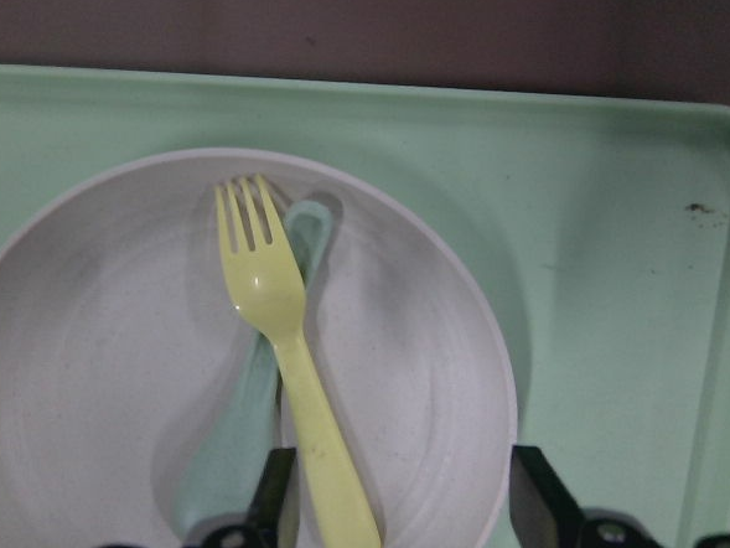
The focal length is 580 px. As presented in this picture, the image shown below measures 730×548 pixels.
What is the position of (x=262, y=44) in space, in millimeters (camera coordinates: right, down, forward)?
(-37, -83, 206)

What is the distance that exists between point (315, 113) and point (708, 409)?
0.198 meters

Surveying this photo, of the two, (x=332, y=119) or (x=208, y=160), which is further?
(x=332, y=119)

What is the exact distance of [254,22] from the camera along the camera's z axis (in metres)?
0.205

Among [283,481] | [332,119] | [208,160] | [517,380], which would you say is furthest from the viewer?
[517,380]

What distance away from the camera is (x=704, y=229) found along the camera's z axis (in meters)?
0.226

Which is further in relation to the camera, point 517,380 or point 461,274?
point 517,380

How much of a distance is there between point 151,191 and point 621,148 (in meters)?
0.173

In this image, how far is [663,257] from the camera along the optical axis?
0.227 metres

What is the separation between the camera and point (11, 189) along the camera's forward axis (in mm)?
208

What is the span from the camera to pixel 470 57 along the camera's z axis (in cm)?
21.2

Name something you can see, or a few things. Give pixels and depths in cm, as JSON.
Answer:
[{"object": "plate", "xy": [87, 383], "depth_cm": 22.0}, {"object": "fork", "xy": [290, 370], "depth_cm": 21.2}]

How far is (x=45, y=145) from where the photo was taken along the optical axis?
0.206 metres

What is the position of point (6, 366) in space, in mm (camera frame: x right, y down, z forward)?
(-129, 33, 206)

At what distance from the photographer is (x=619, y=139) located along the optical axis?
0.218 metres

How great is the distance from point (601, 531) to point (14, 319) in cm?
19.4

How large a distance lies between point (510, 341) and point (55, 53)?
200 millimetres

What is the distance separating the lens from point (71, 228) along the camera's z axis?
194 millimetres
